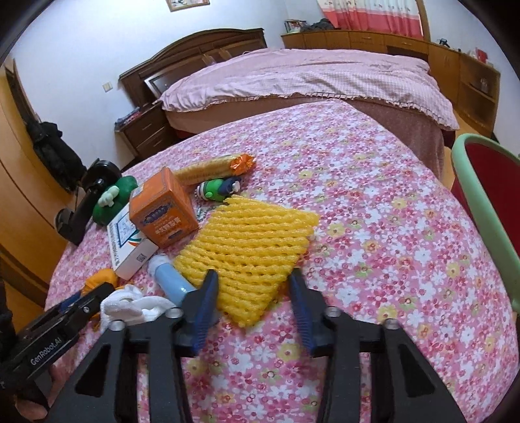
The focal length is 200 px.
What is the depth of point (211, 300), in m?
0.10
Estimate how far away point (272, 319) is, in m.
0.11
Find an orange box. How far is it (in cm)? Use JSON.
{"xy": [162, 208], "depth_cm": 14.5}
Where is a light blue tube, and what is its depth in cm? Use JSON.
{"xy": [171, 277], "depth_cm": 12.2}
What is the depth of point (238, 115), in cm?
95.2
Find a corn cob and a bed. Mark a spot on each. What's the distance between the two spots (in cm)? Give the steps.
Corn cob: pixel (208, 169), depth ~ 18.7 cm
Bed: pixel (309, 77), depth ~ 66.3 cm
Difference in the image plane ~ 61.7 cm
Depth difference = 66.3 - 18.7 = 47.6 cm
Distance = sqrt(difference in the image plane**2 + depth difference**2) = sqrt(61.7**2 + 47.6**2) = 77.9 cm
